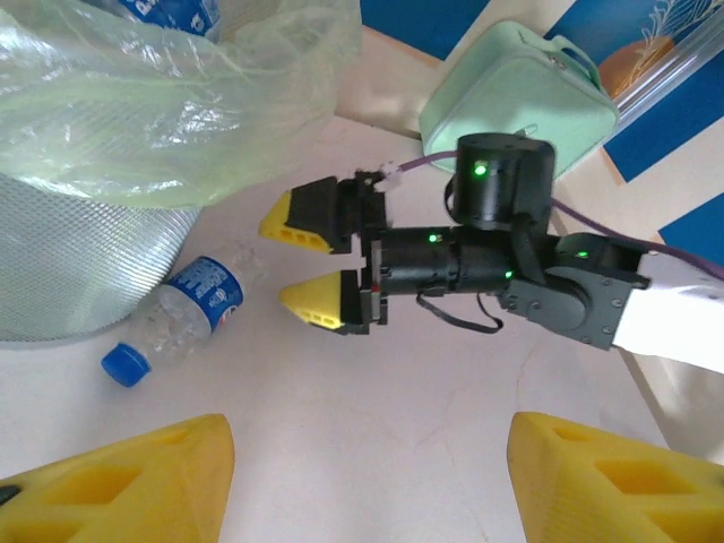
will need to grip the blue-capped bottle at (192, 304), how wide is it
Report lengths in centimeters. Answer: 5.6
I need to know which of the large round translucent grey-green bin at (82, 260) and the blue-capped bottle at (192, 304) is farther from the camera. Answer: blue-capped bottle
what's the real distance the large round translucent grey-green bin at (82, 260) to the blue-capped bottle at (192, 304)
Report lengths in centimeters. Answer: 10.4
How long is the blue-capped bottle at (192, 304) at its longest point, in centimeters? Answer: 14.8
